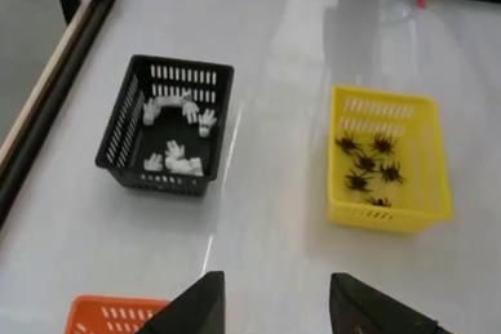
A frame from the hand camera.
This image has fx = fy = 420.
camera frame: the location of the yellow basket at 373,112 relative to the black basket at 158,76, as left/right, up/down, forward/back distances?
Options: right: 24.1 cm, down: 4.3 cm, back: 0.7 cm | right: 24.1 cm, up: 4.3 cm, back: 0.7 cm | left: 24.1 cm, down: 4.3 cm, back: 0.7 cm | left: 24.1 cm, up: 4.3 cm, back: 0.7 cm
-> right: 24.1 cm, down: 4.3 cm, back: 0.7 cm
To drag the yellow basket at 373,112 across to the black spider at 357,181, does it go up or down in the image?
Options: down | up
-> down
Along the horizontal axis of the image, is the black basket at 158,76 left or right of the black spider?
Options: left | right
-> left
